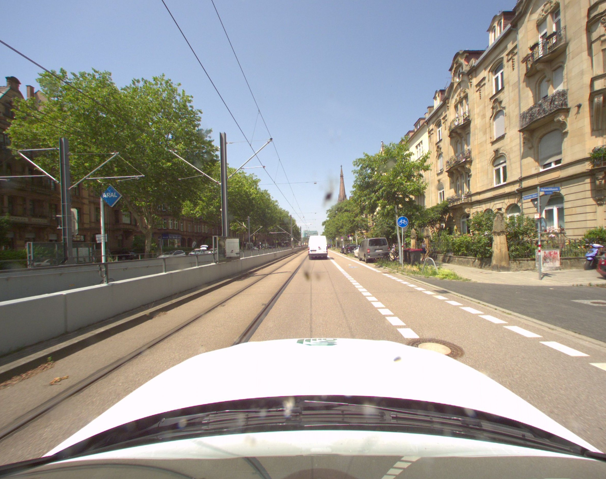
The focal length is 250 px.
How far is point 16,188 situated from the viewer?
27.2 m

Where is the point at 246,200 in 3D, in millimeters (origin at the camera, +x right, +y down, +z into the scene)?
(-11154, -7754, 50669)

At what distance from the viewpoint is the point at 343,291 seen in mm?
8316

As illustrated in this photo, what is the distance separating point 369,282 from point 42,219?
123 ft

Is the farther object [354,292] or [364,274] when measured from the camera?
[364,274]

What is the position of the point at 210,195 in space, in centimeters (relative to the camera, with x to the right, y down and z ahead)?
(-1747, -819, 4799)

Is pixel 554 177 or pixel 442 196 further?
pixel 442 196

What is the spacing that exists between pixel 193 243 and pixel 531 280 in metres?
57.4

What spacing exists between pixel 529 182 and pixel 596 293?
12.2m

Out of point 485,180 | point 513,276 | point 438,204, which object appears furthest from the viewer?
point 438,204

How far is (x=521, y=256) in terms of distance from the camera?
37.5ft

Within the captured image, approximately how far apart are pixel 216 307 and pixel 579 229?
18397mm

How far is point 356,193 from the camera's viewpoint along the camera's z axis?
599 inches

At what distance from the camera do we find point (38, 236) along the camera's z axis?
29.9 meters

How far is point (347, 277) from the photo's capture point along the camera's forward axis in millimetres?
11792

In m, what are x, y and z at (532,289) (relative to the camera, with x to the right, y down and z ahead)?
(7.46, 1.59, 7.69)

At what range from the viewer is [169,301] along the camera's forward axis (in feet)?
22.8

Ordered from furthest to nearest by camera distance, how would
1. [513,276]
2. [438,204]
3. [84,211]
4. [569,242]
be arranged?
[84,211] → [438,204] → [569,242] → [513,276]

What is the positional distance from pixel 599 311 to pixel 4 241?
36.5 m

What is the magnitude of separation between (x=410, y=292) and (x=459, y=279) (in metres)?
3.45

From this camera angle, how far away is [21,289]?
10.7 metres

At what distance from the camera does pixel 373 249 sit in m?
19.3

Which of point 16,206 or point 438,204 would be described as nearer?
point 438,204
